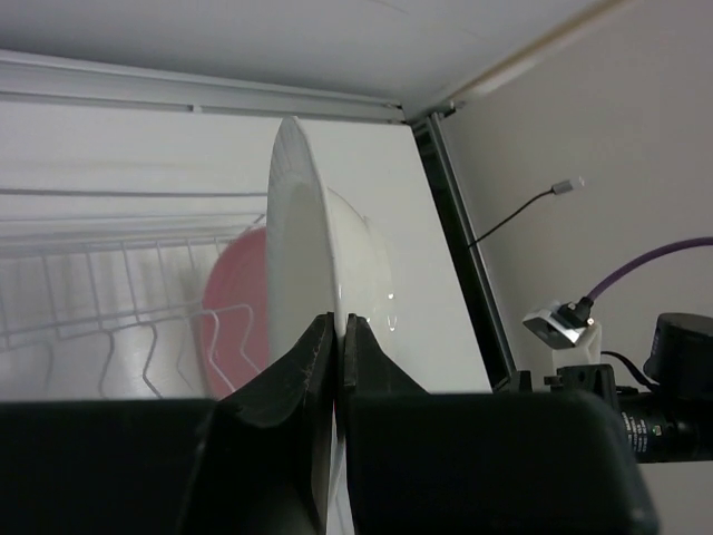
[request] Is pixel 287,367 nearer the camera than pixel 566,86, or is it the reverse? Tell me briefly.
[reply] Looks like pixel 287,367.
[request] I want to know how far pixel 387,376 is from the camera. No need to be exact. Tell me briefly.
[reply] Approximately 0.09 metres.
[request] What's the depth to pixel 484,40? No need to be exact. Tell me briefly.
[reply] Around 0.71 metres.
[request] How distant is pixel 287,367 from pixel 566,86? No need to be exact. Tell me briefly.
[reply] approx 0.86 metres
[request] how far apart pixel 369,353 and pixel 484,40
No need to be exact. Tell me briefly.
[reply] I'd say 0.75 metres.
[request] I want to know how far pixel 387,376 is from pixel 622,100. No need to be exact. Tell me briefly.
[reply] Straight line: 0.83 metres.
